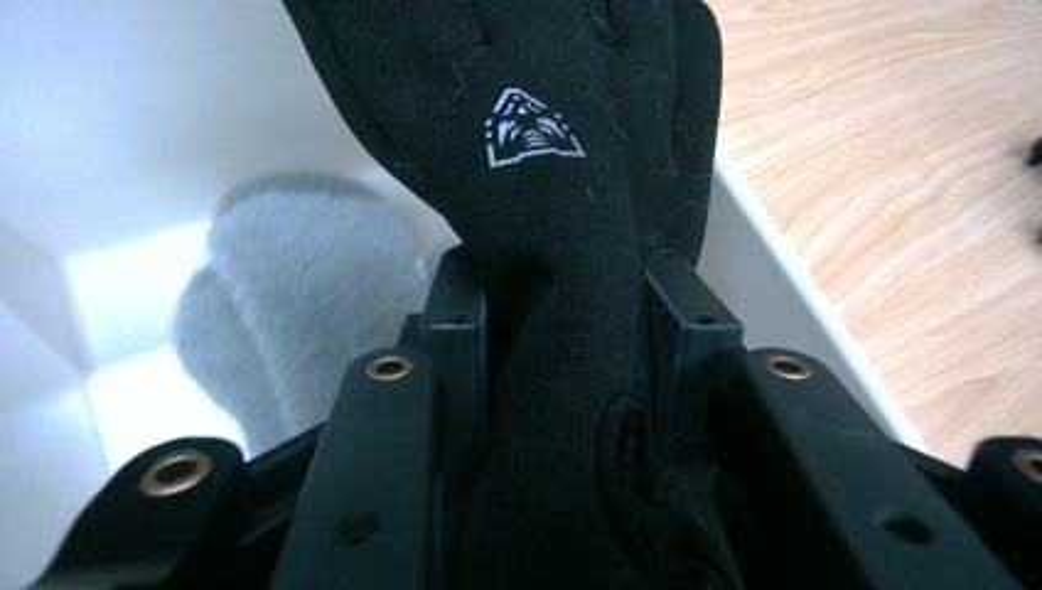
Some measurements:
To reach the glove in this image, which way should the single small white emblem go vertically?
down
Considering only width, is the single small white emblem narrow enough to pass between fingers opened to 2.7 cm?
Yes.
